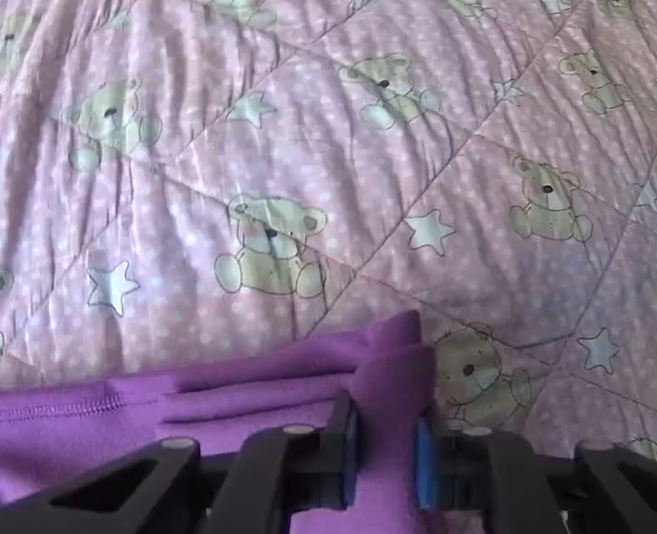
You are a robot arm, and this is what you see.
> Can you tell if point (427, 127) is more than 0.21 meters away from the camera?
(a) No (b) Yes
(b)
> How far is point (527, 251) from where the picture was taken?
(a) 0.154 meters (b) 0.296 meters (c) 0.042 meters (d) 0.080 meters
(b)
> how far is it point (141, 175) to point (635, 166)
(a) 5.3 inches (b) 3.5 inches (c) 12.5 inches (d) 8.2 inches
(c)
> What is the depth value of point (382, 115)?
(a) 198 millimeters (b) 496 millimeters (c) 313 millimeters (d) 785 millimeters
(c)
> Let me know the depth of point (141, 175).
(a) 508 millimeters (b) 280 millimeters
(b)
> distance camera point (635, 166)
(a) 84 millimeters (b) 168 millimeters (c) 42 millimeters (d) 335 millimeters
(d)
